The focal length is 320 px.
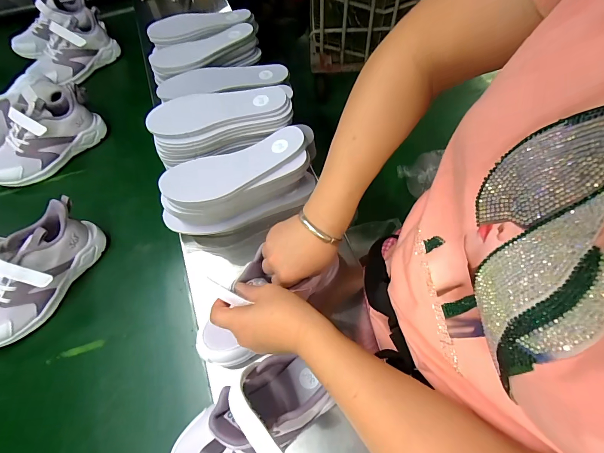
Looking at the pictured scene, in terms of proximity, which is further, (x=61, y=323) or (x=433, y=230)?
(x=61, y=323)

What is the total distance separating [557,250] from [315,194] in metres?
0.211

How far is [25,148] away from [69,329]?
0.338 m

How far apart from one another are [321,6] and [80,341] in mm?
1563

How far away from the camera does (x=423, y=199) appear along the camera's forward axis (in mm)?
331

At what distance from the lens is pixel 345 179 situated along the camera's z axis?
311 mm

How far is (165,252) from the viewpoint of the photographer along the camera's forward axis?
1.638 ft

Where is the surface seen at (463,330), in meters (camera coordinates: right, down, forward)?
(0.119, 0.077, 0.237)

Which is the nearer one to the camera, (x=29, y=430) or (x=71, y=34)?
(x=29, y=430)

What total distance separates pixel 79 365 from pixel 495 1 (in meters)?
0.582

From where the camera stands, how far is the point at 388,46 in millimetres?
278

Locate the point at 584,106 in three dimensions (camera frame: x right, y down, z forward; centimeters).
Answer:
(13.1, -5.6, 14.9)

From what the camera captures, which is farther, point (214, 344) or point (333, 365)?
point (214, 344)

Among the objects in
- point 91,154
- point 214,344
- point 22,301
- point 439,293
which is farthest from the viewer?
point 91,154

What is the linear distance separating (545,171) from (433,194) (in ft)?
0.328

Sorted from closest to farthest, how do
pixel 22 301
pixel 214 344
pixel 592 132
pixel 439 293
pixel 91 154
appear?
1. pixel 592 132
2. pixel 439 293
3. pixel 214 344
4. pixel 22 301
5. pixel 91 154

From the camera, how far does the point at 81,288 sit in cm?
48.5

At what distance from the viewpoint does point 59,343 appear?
442 mm

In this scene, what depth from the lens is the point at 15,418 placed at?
1.290 ft

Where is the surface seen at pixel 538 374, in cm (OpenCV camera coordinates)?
(10.7, 6.7, 14.5)

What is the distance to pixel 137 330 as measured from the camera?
0.451 metres

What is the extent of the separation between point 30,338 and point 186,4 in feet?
3.021

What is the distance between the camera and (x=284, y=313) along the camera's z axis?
0.291m
